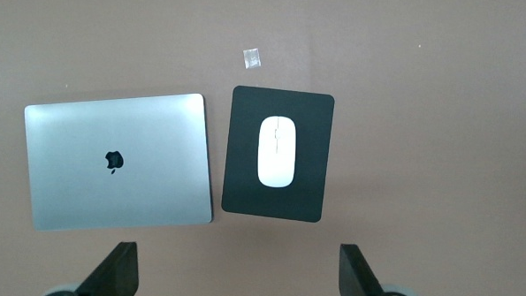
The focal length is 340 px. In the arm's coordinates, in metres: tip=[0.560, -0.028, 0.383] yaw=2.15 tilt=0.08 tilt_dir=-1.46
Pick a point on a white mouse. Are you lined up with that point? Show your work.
White mouse: pixel (277, 140)
Spot straight below the gripper: (271, 148)
Gap right in the picture ≈ 0.009 m
Gap up in the picture ≈ 0.014 m
Picture right, in the arm's axes = (cos(yaw), sin(yaw)) = (cos(2.15), sin(2.15)) = (-0.547, 0.837)
Picture up, in the arm's axes = (-sin(yaw), cos(yaw)) = (-0.837, -0.547)
Move = gap right * picture right + gap up * picture up = 0.009 * (-0.547, 0.837) + 0.014 * (-0.837, -0.547) = (-0.017, 0.000) m
Goal = tip + move = (0.560, -0.028) + (-0.017, 0.000) = (0.543, -0.028) m
Length of the move = sqrt((-0.017)^2 + 0.000^2) = 0.017 m
Lined up (within 0.02 m)? 0.017 < 0.02, so yes
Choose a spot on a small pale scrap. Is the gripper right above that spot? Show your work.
Small pale scrap: pixel (251, 54)
Spot straight below the gripper: (271, 148)
Gap right in the picture ≈ -0.030 m
Gap up in the picture ≈ 0.151 m
Picture right, in the arm's axes = (cos(yaw), sin(yaw)) = (cos(2.15), sin(2.15)) = (-0.547, 0.837)
Picture up, in the arm's axes = (-sin(yaw), cos(yaw)) = (-0.837, -0.547)
Move = gap right * picture right + gap up * picture up = -0.030 * (-0.547, 0.837) + 0.151 * (-0.837, -0.547) = (-0.110, -0.108) m
Goal = tip + move = (0.560, -0.028) + (-0.110, -0.108) = (0.450, -0.136) m
Length of the move = sqrt((-0.110)^2 + (-0.108)^2) = 0.154 m
Lined up (within 0.02 m)? 0.154 >= 0.02, so no
